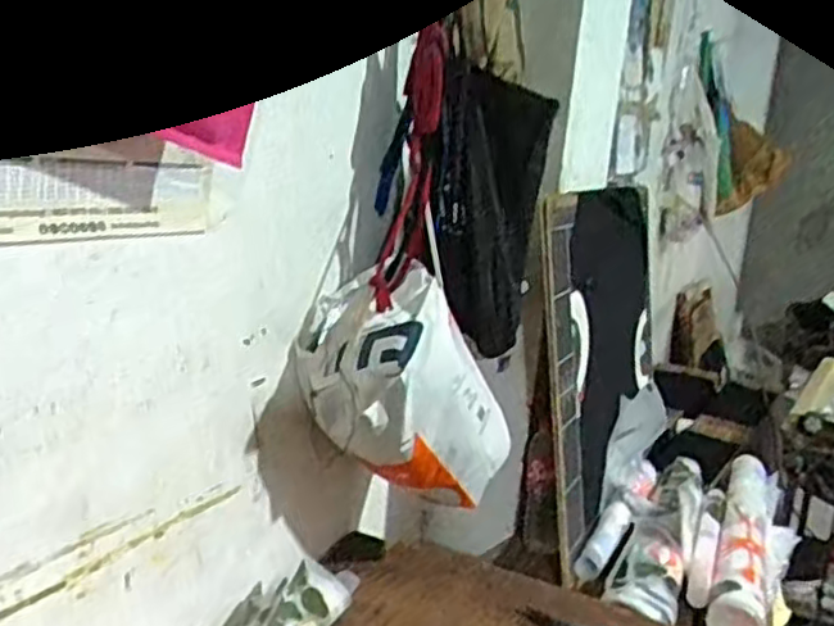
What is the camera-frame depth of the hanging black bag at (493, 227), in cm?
113.0
